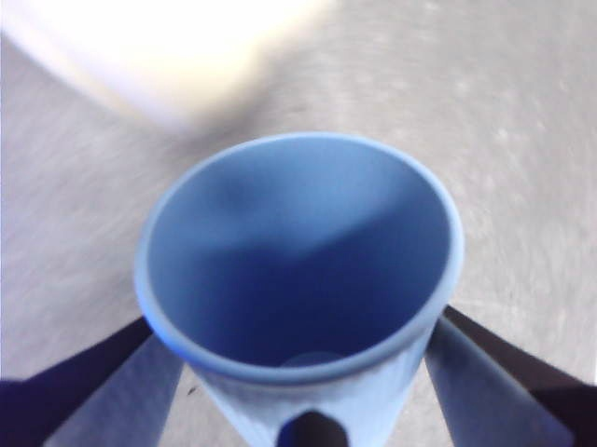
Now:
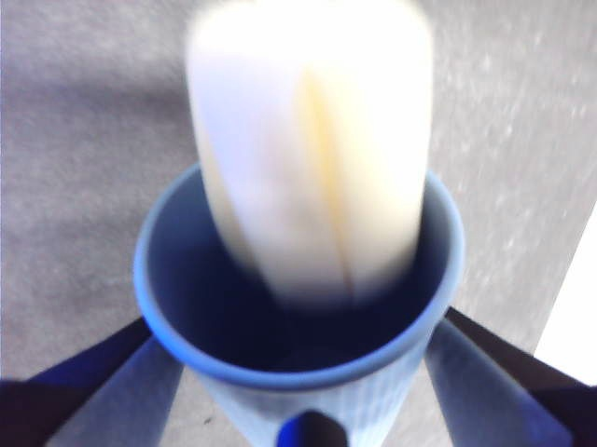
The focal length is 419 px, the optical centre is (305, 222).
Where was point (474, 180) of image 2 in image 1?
[412, 71]
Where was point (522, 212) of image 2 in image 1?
[501, 96]
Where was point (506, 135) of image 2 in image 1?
[431, 12]
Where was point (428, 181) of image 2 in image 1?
moved
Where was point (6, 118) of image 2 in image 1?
out of view
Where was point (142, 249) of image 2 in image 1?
moved
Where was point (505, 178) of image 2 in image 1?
[455, 61]
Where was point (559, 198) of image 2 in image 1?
[545, 70]
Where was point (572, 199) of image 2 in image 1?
[564, 68]
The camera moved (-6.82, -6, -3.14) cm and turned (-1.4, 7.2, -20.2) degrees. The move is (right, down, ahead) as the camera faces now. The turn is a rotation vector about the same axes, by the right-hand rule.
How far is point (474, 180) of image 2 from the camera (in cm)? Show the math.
Same point in image 1: (412, 71)
Lens distortion: small
Without the rotation = (412, 71) rotated by (1.4, -7.2, 20.2) degrees = (405, 101)
Parallax in y = 101 - 180 = -79 px
Pixels from centre = 101 - 222 = -121 px
Depth = (focal length × move down - pixels from centre × move ahead) / parallax = (419 × (-6) - (-121) × (-3.14)) / (-79) = (-2514 - 379.94) / (-79) = -2893.94 / (-79) = 36.6 cm
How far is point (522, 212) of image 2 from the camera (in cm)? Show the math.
Same point in image 1: (501, 96)
Lens distortion: small
Without the rotation = (501, 96) rotated by (1.4, -7.2, 20.2) degrees = (473, 155)
Parallax in y = 155 - 212 = -57 px
Pixels from centre = 155 - 222 = -67 px
Depth = (focal length × move down - pixels from centre × move ahead) / parallax = (419 × (-6) - (-67) × (-3.14)) / (-57) = (-2514 - 210.38) / (-57) = -2724.38 / (-57) = 47.8 cm
